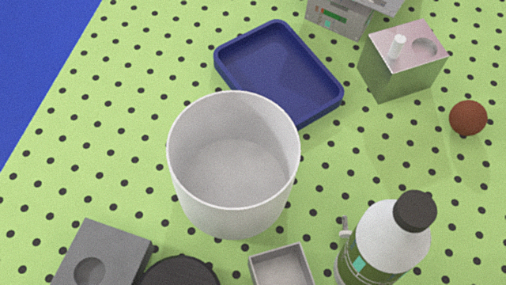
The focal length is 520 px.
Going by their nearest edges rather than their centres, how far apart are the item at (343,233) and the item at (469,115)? approx. 7 inches
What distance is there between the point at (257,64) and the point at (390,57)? approx. 7 inches
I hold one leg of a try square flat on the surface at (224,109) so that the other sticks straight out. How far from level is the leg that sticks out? approx. 1°
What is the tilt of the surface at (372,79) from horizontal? approx. 90°
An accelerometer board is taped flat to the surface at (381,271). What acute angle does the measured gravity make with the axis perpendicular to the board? approx. 90°
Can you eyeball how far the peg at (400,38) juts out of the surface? approx. 1 inch
